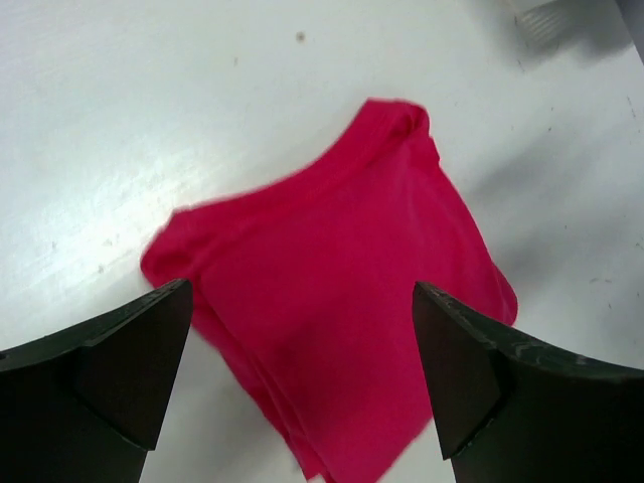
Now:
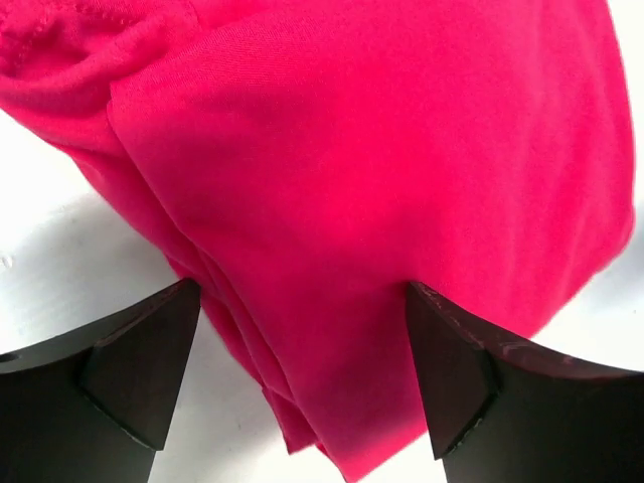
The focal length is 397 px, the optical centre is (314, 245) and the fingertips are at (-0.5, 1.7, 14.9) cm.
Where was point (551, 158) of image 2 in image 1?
[439, 273]
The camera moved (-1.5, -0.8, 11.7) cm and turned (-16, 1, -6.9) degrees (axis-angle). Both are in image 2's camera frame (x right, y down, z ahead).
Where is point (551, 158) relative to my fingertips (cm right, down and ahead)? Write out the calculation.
Same point in image 1: (439, 273)
Lens distortion: small
Corrected for the turn = (439, 273) rotated by (16, -1, 6.9) degrees = (436, 176)
Shift in x = 436 − 551 = -115 px
Pixels from centre = 436 − 314 = 122 px
Depth = (focal length × move right − pixels from centre × move ahead) / shift = (397 × (-1.5) − 122 × 11.7) / (-115) = (-595.5 − 1427.4) / (-115) = -2022.9 / (-115) = 17.6 cm
Right of the camera = (x − centre x) × depth / focal length = (551 − 314) × 17.6 / 397 = 10.5 cm
Down from the camera = (y − centre y) × depth / focal length = (158 − 245) × 17.6 / 397 = -3.9 cm
From the fingertips = (right, down, depth) − fingertips = (10.5, -3.9, 17.6) − (-0.5, 1.7, 14.9) = (11.0, -5.6, 2.7) cm
Would closing now pinch that exact spot? no
